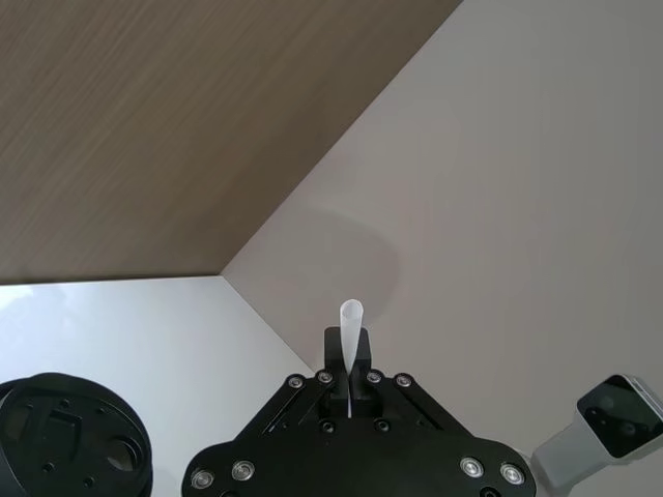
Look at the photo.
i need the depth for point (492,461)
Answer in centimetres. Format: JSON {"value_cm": 11.4}
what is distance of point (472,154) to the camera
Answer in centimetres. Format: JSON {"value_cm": 66.3}
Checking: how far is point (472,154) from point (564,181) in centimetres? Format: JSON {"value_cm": 14.2}
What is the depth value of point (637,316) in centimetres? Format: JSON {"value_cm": 59.3}
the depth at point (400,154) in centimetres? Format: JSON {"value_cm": 69.9}
